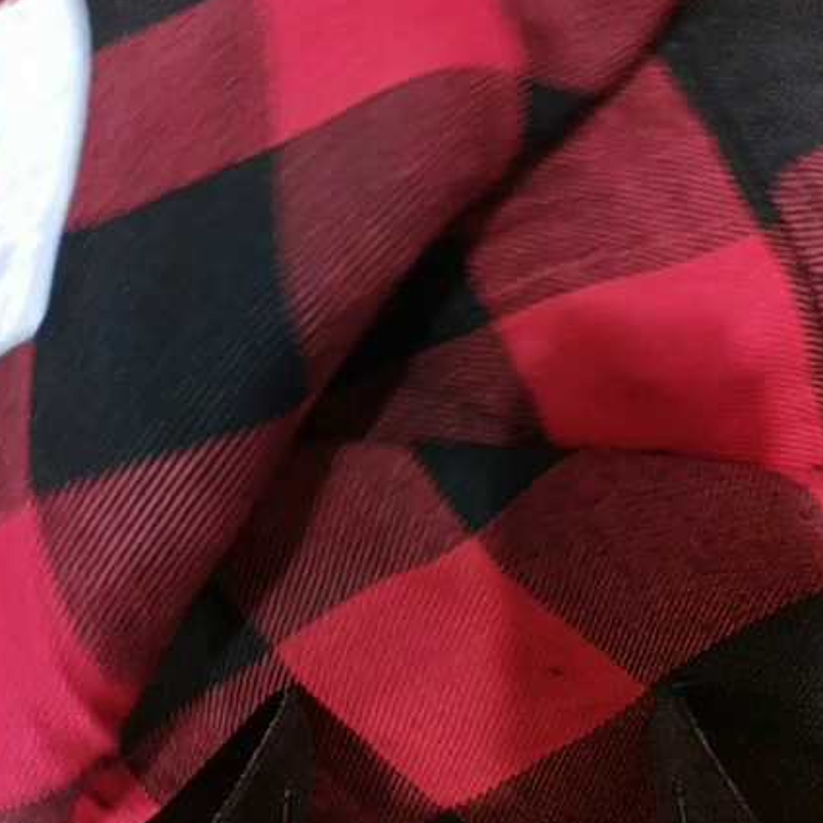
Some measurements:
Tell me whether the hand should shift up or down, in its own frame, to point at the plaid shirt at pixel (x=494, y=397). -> It's up.
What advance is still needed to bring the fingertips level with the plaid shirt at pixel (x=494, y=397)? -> Roughly 2.5 cm ahead of the tips.
